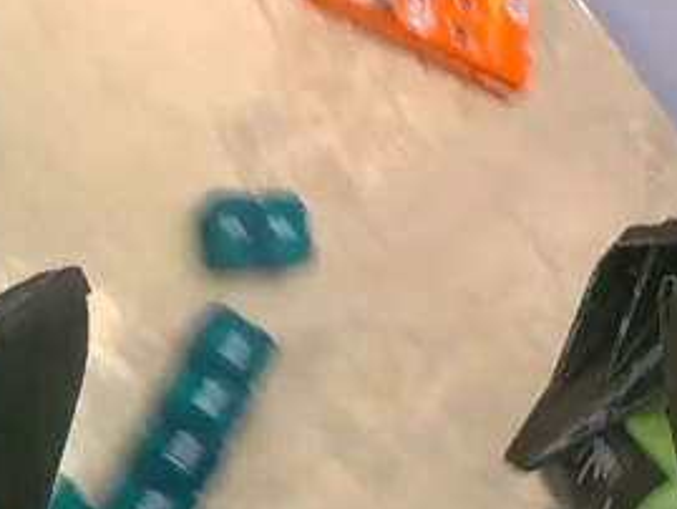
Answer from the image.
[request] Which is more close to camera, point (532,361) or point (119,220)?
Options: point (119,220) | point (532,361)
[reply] point (119,220)
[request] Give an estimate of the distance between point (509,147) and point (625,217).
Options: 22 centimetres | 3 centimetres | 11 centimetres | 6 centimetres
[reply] 11 centimetres
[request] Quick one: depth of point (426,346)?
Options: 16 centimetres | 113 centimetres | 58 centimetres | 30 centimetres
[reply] 58 centimetres
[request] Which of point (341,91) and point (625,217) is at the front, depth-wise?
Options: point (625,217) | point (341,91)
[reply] point (341,91)
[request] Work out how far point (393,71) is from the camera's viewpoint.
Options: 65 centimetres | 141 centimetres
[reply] 65 centimetres
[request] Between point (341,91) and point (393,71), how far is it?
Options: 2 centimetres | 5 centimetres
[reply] 5 centimetres
